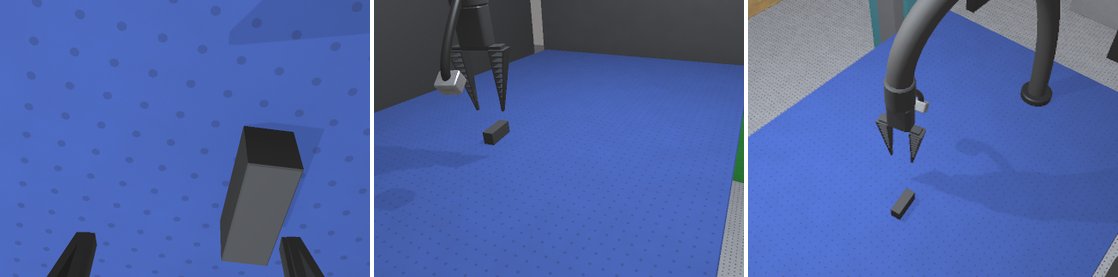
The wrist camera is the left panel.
Pick the nearer of point (283, 230) and point (259, 64). point (259, 64)
How far does the camera sit from the block at (259, 195) in cm? Round it. 19
Which sits closer to the camera, point (263, 19) or point (367, 231), in this frame? point (263, 19)
How far from the camera would you say point (88, 67) is in cm? Round it. 19
From this vantage point, how far off is point (127, 219) in cm? Round it. 25
